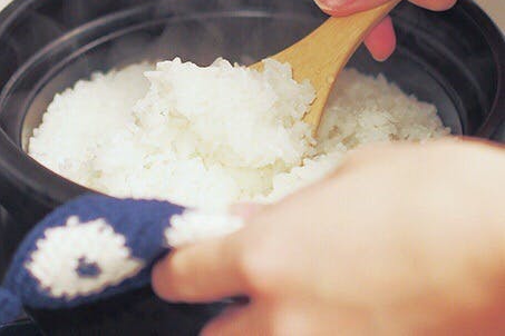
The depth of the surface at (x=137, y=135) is 52.2 cm.
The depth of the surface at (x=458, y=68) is 55.7 cm.
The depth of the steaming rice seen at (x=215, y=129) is 51.3 cm.
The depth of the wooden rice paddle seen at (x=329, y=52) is 55.1 cm.
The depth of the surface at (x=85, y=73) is 58.9 cm.
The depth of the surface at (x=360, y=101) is 57.8 cm.
